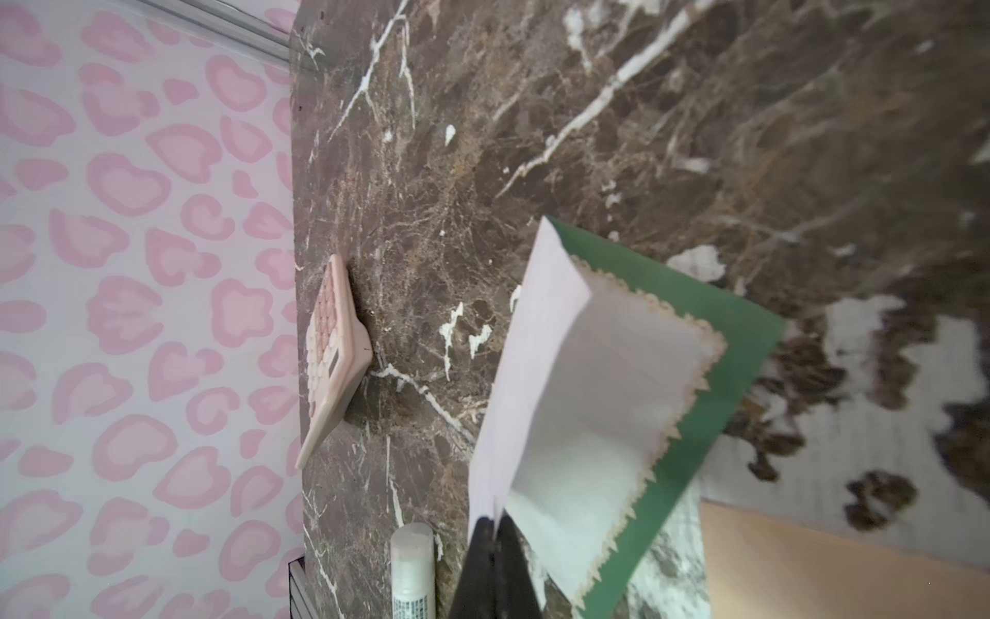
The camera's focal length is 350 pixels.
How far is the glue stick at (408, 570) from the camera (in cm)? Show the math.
Physical size ≈ 2.6 cm
Edges: (390, 571), (435, 569)
Apparent size = √((435 − 390)² + (571 − 569)²) = 45 px
Depth = focal length × physical size / apparent size = 350 × 2.6 / 45 = 20.2 cm
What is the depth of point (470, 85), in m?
0.18
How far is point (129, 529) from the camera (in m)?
0.41
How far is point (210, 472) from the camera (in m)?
0.46
